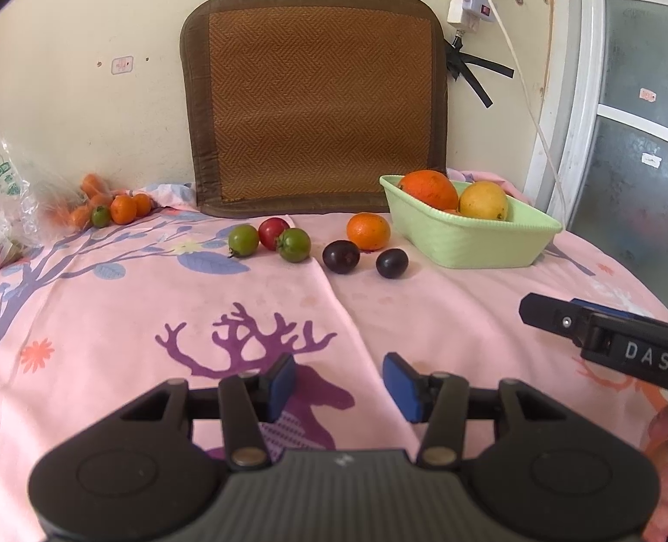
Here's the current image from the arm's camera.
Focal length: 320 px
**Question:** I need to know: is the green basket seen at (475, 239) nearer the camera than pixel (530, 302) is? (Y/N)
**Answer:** N

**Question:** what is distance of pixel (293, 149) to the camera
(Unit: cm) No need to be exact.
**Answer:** Its depth is about 43 centimeters.

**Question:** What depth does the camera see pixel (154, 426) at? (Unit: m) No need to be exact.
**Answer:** Roughly 0.06 meters.

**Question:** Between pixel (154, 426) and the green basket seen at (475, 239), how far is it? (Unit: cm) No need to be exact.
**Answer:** 26 centimeters

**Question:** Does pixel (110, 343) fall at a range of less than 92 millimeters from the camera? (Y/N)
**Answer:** N

